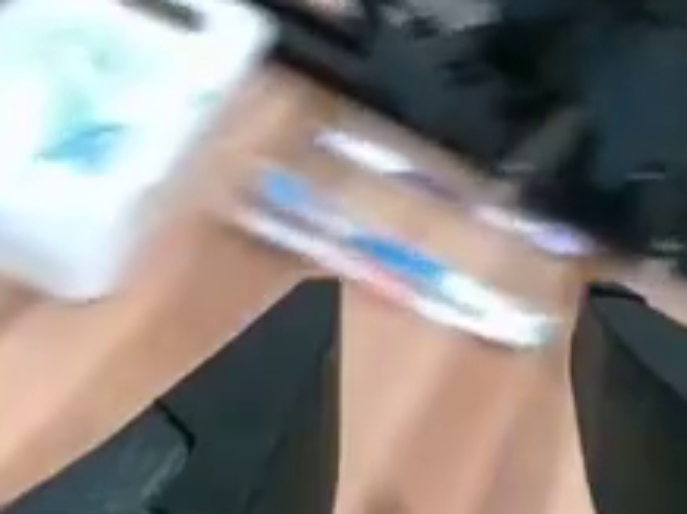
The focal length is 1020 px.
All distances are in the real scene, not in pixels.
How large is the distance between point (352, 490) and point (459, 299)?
15.0cm

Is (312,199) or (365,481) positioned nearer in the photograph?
(365,481)

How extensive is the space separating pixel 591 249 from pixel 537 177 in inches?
2.25

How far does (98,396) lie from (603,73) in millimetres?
267

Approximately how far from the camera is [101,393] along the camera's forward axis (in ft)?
1.504

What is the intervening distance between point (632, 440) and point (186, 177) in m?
0.476

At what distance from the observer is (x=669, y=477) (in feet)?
0.263

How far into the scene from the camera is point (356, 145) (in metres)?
0.654

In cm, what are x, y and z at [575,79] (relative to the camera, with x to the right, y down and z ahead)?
(10.8, -8.3, 46.6)

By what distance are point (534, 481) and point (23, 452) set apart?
0.772 ft

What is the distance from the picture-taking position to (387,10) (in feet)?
2.149

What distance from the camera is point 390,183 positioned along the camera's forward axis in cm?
63.6

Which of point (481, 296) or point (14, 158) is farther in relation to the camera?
point (481, 296)

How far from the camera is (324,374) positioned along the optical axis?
0.292 ft

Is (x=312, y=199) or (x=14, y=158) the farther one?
(x=312, y=199)

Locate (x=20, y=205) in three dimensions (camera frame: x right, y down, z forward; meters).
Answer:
(-0.143, -0.024, 0.454)

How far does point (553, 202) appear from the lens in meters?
0.660

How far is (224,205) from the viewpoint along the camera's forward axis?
57.2 centimetres

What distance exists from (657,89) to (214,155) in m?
0.261

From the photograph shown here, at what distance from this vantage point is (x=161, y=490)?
0.211 ft

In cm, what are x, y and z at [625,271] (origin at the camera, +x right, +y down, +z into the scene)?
(17.9, 0.8, 64.6)
